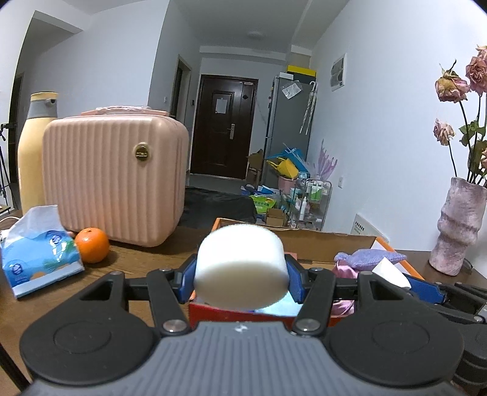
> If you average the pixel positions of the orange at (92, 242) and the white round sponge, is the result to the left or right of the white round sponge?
Left.
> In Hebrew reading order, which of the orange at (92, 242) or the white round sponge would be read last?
The orange.
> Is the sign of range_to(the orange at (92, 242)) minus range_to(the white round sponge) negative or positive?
Positive.
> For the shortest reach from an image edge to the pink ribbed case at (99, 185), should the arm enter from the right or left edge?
Left.
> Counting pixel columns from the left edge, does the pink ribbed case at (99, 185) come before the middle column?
Yes.
